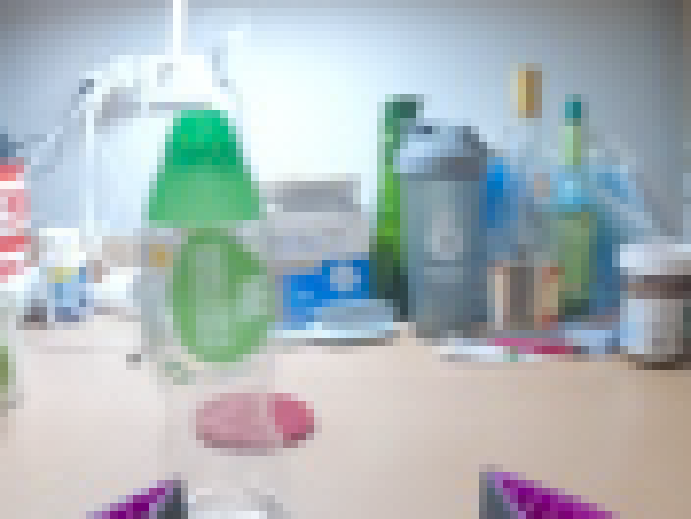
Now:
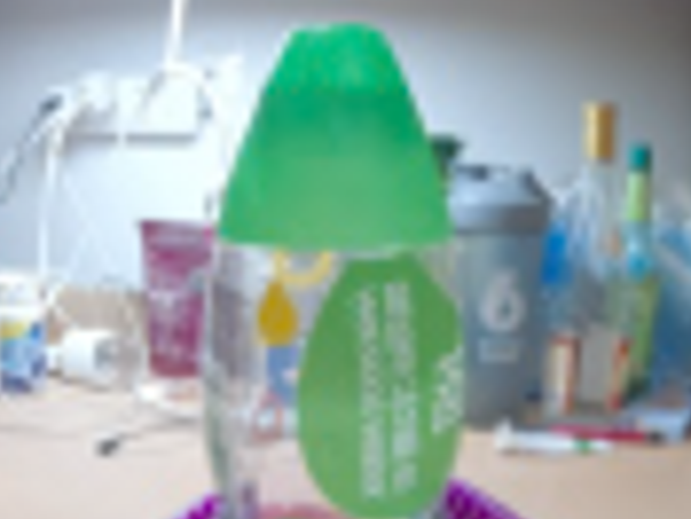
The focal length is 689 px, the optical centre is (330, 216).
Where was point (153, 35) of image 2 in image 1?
[169, 20]
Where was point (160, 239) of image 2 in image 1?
hidden
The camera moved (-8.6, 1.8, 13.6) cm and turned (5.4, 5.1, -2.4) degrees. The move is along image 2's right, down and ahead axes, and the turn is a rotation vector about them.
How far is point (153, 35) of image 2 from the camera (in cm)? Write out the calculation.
Same point in image 1: (169, 20)
Lens distortion: too large to triangulate
Depth ≈ 78.8 cm
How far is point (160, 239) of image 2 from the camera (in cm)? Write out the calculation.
Same point in image 1: hidden, so can't triangulate
Depth ≈ 64.9 cm
